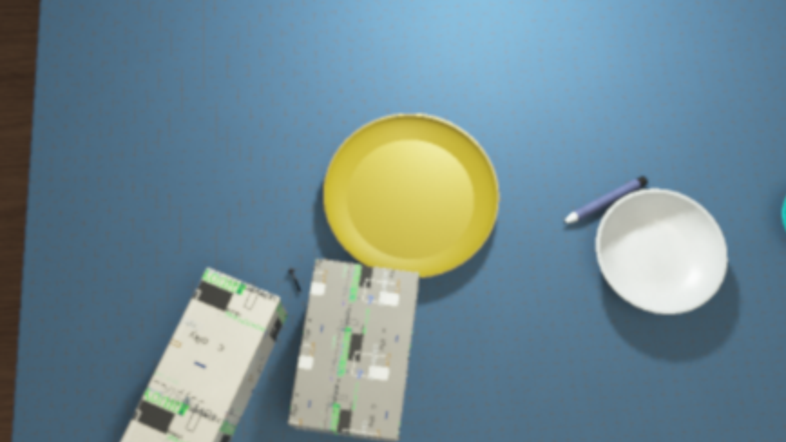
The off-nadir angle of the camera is 20°.
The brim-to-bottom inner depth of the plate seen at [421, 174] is 1.9 cm.
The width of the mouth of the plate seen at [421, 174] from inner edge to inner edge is 22.7 cm.
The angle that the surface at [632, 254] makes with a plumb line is 90°.
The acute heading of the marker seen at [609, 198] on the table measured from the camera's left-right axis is 29°.
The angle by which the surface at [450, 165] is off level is 2°.
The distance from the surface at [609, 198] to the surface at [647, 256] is 9.1 cm.
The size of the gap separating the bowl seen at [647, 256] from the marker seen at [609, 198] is 1.9 cm.
